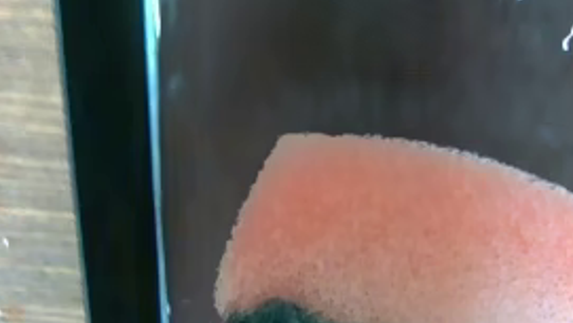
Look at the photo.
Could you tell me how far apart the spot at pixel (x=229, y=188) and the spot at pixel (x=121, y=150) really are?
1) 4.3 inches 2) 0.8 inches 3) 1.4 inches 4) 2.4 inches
3

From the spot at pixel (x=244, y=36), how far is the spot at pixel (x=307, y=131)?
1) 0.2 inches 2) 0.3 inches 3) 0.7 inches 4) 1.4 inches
4

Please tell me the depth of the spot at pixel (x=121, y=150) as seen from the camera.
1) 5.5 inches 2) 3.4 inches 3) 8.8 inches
3

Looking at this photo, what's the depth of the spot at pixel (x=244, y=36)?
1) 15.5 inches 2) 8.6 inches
2

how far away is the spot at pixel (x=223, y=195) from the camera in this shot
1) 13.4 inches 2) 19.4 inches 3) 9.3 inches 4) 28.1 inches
3

